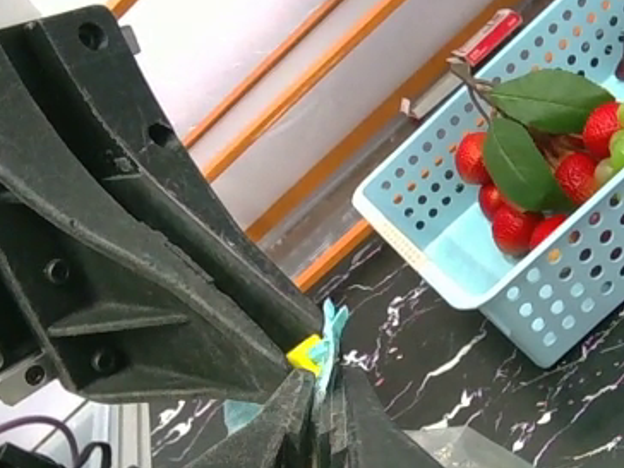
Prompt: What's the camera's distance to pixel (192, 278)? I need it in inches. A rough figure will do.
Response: 7in

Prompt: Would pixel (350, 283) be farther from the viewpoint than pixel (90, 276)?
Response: yes

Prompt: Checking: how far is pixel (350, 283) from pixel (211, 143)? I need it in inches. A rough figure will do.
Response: 8in

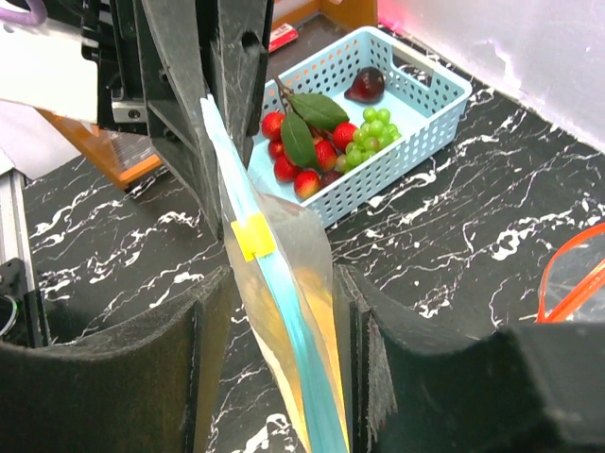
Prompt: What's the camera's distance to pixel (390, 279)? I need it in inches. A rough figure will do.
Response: 17in

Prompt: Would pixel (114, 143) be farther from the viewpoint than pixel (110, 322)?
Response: yes

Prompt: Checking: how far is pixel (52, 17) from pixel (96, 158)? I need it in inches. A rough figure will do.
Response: 13in

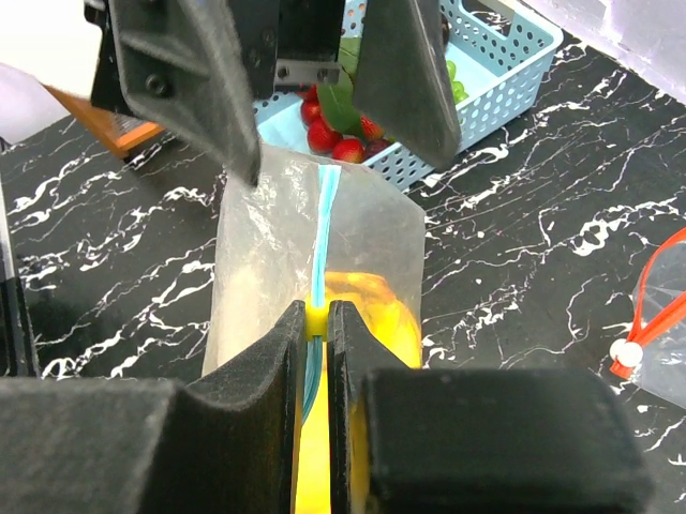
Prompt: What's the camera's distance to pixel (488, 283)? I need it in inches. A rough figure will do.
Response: 15in

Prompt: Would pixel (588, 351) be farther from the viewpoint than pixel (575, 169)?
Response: no

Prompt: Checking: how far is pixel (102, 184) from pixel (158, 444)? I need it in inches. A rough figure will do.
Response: 23in

